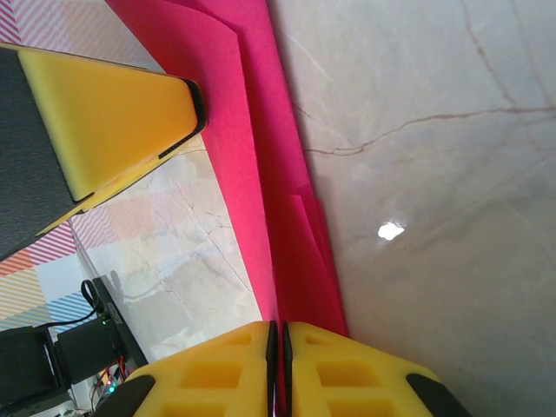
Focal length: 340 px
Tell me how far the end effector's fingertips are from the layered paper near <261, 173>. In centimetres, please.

4.5 centimetres

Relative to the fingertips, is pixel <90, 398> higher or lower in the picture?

lower

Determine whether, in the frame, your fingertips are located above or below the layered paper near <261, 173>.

below

